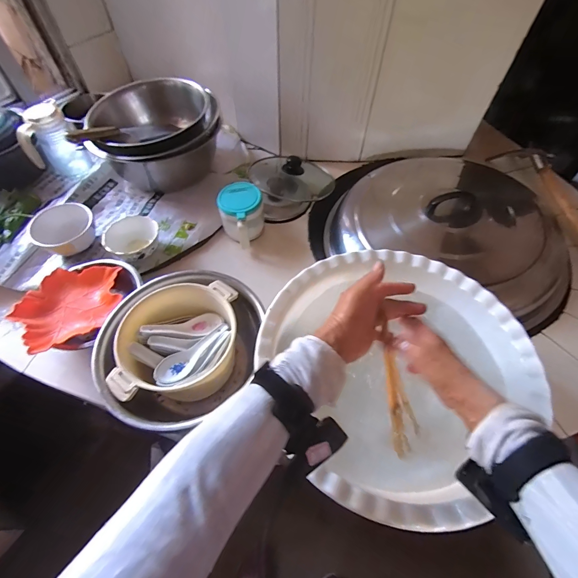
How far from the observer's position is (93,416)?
45.07 inches

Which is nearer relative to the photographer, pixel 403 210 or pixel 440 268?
pixel 440 268

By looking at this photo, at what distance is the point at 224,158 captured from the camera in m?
0.925

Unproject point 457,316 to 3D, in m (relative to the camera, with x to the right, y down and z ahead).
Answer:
(0.273, 0.045, 0.522)

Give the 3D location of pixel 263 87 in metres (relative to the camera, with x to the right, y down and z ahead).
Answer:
(-0.073, -0.568, 0.905)

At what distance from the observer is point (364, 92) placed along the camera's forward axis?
0.769m

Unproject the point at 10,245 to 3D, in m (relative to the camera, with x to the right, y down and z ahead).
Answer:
(-0.651, -0.101, 0.751)

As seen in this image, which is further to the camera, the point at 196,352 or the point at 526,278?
the point at 526,278

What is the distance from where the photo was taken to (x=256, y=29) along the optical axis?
80.0 centimetres

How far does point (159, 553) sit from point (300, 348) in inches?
7.51

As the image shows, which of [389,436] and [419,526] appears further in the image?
[389,436]

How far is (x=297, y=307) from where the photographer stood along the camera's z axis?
525 mm

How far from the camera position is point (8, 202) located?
2.790 ft

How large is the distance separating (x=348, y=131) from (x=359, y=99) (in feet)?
0.282

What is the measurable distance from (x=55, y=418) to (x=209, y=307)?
0.896 metres

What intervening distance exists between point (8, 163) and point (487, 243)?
122.3 centimetres

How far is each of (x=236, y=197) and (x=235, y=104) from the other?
1.385ft

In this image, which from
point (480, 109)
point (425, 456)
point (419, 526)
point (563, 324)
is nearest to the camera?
point (419, 526)

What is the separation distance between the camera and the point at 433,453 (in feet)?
1.517

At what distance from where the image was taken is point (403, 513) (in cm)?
34.6

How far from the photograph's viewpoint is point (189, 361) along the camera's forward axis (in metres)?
0.502

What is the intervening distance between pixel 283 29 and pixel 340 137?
28.0cm

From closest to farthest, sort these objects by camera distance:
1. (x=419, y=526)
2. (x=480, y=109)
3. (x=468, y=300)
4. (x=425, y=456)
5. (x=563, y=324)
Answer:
1. (x=419, y=526)
2. (x=425, y=456)
3. (x=468, y=300)
4. (x=563, y=324)
5. (x=480, y=109)
